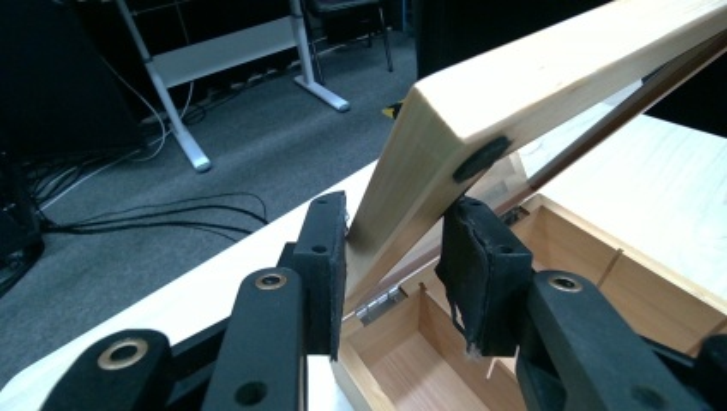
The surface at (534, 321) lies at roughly 0.070 metres from the camera.
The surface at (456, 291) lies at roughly 0.093 metres from the camera.
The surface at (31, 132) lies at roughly 1.587 metres from the camera.
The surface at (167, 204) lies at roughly 1.481 metres from the camera.
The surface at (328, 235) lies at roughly 0.084 metres from the camera.
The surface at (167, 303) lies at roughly 0.371 metres from the camera.
